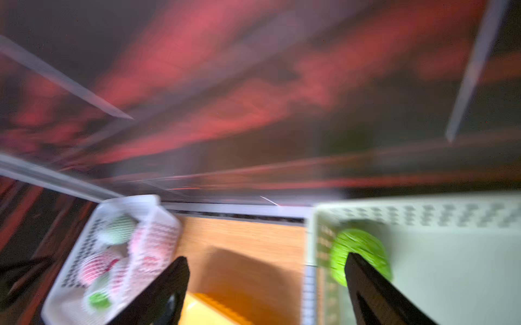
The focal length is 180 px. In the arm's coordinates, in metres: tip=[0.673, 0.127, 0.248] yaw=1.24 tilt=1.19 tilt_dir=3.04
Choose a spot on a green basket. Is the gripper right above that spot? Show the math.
Green basket: pixel (451, 214)
Going straight down, the gripper lands at: (341, 294)
Error right in the image ~ 0.129 m
Error up in the image ~ 0.057 m
Image right, in the arm's axes = (cos(yaw), sin(yaw)) = (cos(1.24), sin(1.24)) = (0.325, 0.946)
Image up, in the arm's axes = (-sin(yaw), cos(yaw)) = (-0.946, 0.325)
Move = error right * image right + error up * image up = 0.129 * (0.325, 0.946) + 0.057 * (-0.946, 0.325) = (-0.012, 0.141) m
Target = tip + move = (0.673, 0.127) + (-0.012, 0.141) = (0.661, 0.268) m
Length of the move = sqrt((-0.012)**2 + 0.141**2) = 0.142 m
Lined up (within 0.02 m)? 0.142 >= 0.02, so no
